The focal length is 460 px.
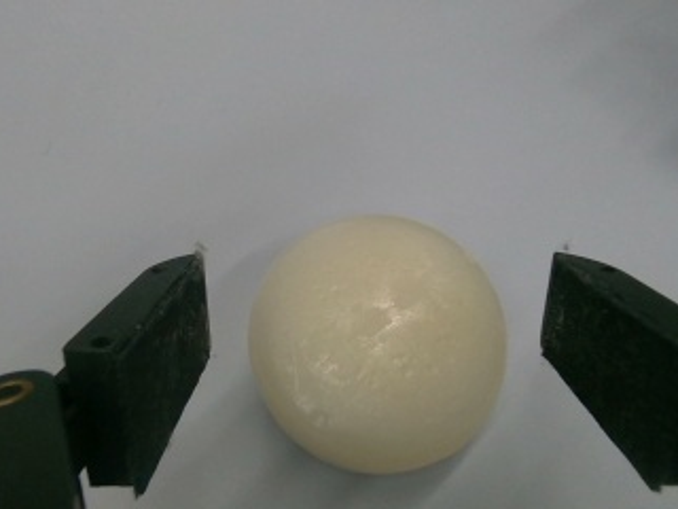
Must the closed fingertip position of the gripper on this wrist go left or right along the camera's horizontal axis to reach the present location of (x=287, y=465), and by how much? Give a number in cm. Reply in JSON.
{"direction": "left", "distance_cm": 2.1}

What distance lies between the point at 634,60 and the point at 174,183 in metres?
0.22

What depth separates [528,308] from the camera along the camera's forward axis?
0.508ft

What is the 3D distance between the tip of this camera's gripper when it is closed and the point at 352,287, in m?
0.004

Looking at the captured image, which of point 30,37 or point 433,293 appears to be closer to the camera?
point 433,293

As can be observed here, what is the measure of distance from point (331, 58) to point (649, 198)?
0.15 meters

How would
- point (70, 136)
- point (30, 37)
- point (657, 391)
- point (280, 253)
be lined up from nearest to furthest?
point (657, 391) < point (280, 253) < point (70, 136) < point (30, 37)

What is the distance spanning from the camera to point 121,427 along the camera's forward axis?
0.212ft

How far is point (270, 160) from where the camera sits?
0.18 meters

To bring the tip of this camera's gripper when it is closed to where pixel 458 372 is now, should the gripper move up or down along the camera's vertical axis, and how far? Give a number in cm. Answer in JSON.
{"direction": "down", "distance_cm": 2.0}

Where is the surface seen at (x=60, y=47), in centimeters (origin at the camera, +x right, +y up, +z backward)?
(-13.1, 9.7, -21.1)

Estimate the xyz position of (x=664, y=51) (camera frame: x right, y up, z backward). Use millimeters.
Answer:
(159, 99, -226)

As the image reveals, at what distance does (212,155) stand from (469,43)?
13.6 centimetres

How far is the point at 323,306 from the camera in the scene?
4.49 inches

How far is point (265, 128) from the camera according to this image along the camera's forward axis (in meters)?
0.19

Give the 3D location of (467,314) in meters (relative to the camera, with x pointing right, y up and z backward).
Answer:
(0.032, -0.015, -0.115)

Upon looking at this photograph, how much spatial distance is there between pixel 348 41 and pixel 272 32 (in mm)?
37

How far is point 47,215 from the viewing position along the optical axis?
0.540ft

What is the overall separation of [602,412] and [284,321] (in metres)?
0.07

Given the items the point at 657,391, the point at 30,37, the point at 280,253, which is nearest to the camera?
the point at 657,391

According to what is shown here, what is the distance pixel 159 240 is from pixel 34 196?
0.05 meters

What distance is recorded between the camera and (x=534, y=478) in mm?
129

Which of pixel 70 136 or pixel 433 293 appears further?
pixel 70 136

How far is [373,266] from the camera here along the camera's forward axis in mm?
119

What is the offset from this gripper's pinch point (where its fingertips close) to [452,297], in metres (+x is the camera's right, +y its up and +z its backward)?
(0.021, -0.003, -0.002)

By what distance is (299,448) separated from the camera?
0.425 feet

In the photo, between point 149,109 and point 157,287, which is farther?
point 149,109
